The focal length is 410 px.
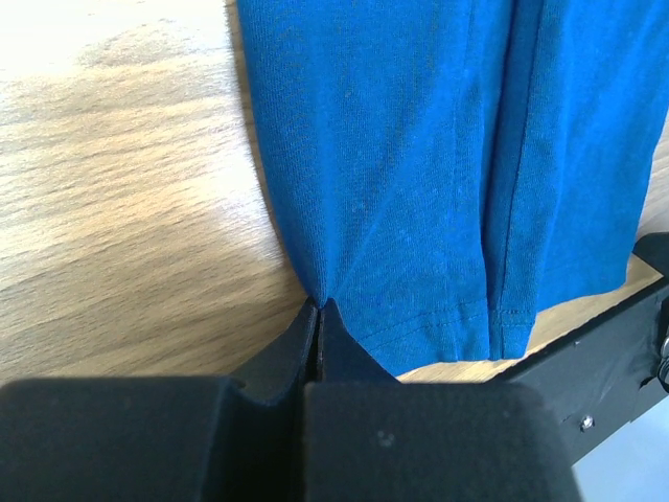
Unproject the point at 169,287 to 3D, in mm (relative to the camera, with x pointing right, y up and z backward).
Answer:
(-51, -9, -124)

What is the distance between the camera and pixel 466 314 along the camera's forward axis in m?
0.182

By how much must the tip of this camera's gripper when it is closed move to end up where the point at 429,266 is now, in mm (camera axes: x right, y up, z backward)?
(43, 15, -16)

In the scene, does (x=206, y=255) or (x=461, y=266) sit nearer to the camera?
(x=206, y=255)

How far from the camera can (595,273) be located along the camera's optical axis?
0.232 meters

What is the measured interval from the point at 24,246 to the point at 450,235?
0.140 metres

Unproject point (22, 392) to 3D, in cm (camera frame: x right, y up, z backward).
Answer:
(-2.5, -1.1, -3.3)

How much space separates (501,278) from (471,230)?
0.029 metres

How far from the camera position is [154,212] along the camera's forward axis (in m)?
0.115

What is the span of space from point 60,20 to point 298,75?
0.057m

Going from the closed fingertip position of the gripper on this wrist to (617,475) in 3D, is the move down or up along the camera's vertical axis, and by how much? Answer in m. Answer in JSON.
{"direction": "down", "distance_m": 0.181}

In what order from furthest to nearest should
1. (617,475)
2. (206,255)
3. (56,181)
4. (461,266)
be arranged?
(617,475) → (461,266) → (206,255) → (56,181)

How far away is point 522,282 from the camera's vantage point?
183 millimetres

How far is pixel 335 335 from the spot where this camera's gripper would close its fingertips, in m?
0.044

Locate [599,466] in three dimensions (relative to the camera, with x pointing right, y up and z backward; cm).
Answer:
(22.2, -17.9, -34.3)

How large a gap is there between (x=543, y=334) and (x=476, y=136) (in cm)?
13.8

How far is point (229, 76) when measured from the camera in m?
0.113

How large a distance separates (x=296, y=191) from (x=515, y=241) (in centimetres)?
10.4

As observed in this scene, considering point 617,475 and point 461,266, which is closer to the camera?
point 461,266

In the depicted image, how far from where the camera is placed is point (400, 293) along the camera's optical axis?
0.164 m

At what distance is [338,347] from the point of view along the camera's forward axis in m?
0.096

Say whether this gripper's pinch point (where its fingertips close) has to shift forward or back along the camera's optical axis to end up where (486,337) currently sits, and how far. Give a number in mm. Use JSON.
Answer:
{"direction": "forward", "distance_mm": 39}

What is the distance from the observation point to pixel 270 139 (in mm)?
120

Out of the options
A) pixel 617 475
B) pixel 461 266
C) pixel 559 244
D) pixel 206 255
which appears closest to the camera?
pixel 206 255

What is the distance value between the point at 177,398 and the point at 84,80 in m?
0.098

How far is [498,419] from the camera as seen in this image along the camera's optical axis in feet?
0.101

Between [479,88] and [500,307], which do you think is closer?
[479,88]
